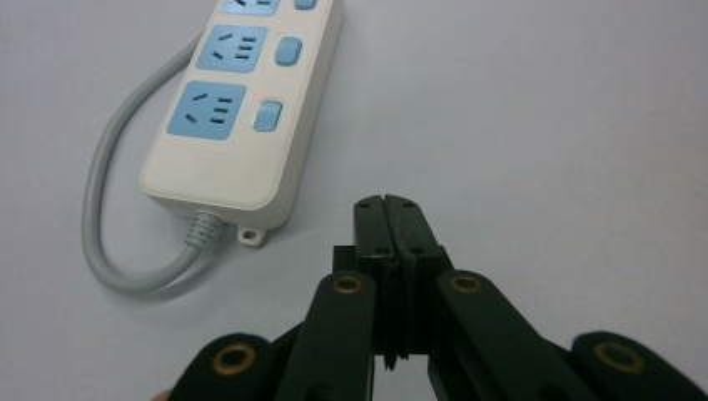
Which is farther away in this picture, the spot at pixel (232, 314) or the spot at pixel (471, 309)?
A) the spot at pixel (471, 309)
B) the spot at pixel (232, 314)
B)

How far away does the spot at pixel (515, 361) sit from the point where this was shot?
A) 2.2 centimetres
B) 3.4 centimetres
C) 1.4 centimetres
D) 5.3 centimetres
D)

Length of the straight line joining the spot at pixel (471, 309) and the spot at pixel (184, 171)?
A) 3.7 centimetres
B) 15.0 centimetres
C) 30.1 centimetres
D) 7.5 centimetres
B)

Can you see whether the spot at pixel (232, 92) or the spot at pixel (246, 206) is farther from the camera?
A) the spot at pixel (246, 206)
B) the spot at pixel (232, 92)
B)

Please tell me the depth of the spot at pixel (184, 171) as seen from the camera.
A) 17.1 centimetres
B) 9.0 centimetres
C) 60.9 centimetres
D) 32.3 centimetres
A)

How much distance separates the camera from the spot at pixel (276, 234)?
A) 38.5 centimetres
B) 18.5 centimetres
B)

